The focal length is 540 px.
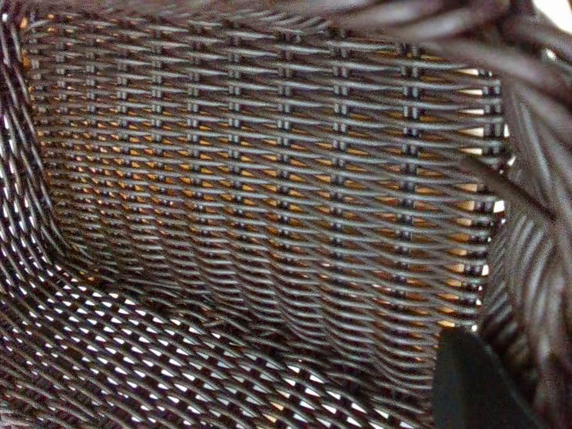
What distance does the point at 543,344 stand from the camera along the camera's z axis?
0.11m

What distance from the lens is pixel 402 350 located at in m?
0.21

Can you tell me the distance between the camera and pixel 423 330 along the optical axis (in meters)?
0.20
